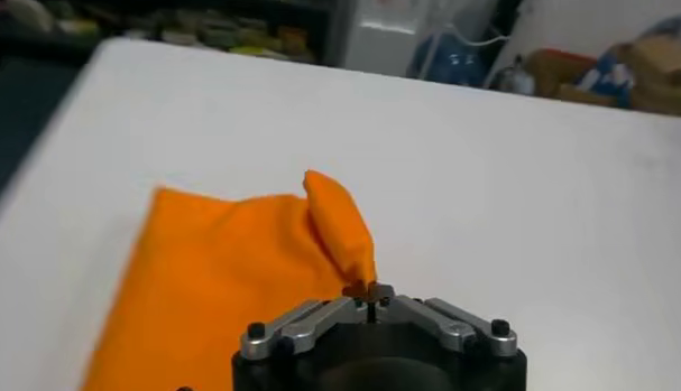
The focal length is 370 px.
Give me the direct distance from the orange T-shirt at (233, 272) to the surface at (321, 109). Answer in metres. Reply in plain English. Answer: The orange T-shirt at (233, 272) and the surface at (321, 109) sit about 0.284 m from each other.
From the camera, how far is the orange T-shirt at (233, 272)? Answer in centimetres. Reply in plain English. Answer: In camera coordinates, the orange T-shirt at (233, 272) has a depth of 30.5 cm.
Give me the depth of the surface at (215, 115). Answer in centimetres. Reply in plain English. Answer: The z-distance from the camera to the surface at (215, 115) is 46.2 cm.
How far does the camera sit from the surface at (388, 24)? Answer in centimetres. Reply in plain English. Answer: The distance between the lens and the surface at (388, 24) is 153.2 cm.
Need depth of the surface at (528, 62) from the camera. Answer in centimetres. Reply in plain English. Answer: The camera is separated from the surface at (528, 62) by 207.4 cm.
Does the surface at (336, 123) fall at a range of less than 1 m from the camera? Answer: Yes.
